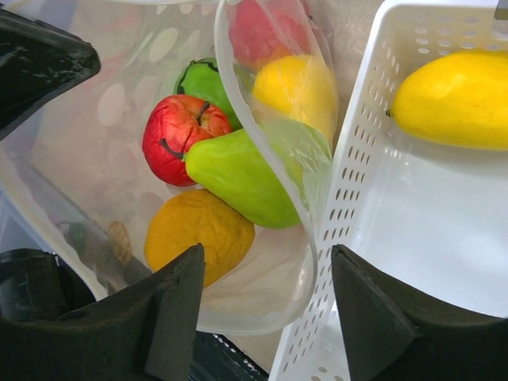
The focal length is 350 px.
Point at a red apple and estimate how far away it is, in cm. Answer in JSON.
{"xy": [187, 121], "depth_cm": 24.2}
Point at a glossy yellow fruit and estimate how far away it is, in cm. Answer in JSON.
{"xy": [500, 101], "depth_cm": 20.8}
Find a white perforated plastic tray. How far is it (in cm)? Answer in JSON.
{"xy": [472, 222], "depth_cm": 25.9}
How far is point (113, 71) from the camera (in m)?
0.453
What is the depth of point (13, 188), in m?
0.533
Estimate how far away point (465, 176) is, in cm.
26.1
